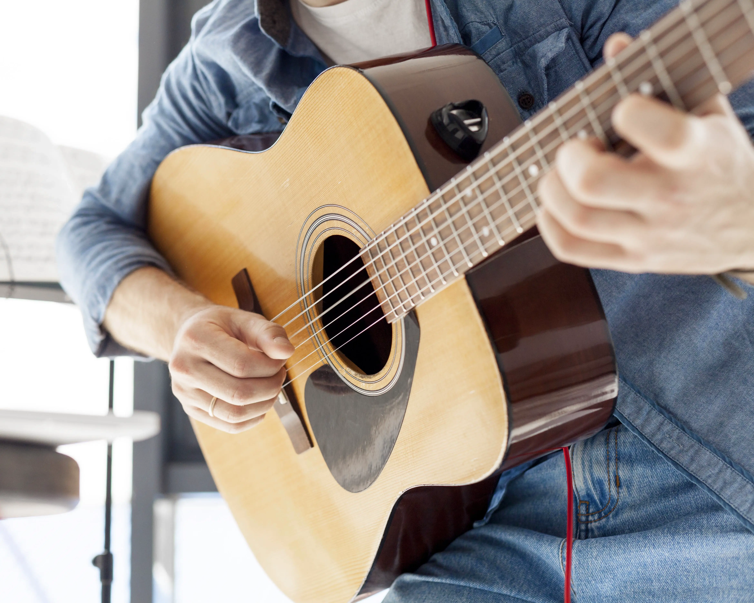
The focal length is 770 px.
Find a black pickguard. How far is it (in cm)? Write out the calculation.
Position in the image: (360, 419)
Opposite edges: (332, 475), (412, 312)
Size in the image = sqrt((412 - 332)**2 + (475 - 312)**2) = 182 px
Real size ~ 12.1 cm
Depth = focal length * real size / size in the image = 770 * 12.1 / 182 = 51.2 cm
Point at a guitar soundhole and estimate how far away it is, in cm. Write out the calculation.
Position in the image: (352, 308)
Opposite edges: (331, 236), (372, 373)
Size in the image = sqrt((372 - 331)**2 + (373 - 236)**2) = 143 px
Real size ~ 9.6 cm
Depth = focal length * real size / size in the image = 770 * 9.6 / 143 = 51.7 cm
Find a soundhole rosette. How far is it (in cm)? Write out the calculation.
Position in the image: (331, 310)
Opposite edges: (316, 209), (373, 395)
Size in the image = sqrt((373 - 316)**2 + (395 - 209)**2) = 195 px
Real size ~ 13.1 cm
Depth = focal length * real size / size in the image = 770 * 13.1 / 195 = 51.7 cm
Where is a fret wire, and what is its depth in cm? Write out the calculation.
Position in the image: (426, 243)
Opposite edges: (413, 207), (433, 292)
Size in the image = sqrt((433 - 413)**2 + (292 - 207)**2) = 87 px
Real size ~ 4.8 cm
Depth = focal length * real size / size in the image = 770 * 4.8 / 87 = 42.5 cm
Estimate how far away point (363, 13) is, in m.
0.59
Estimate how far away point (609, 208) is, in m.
0.34
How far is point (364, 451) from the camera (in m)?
0.51
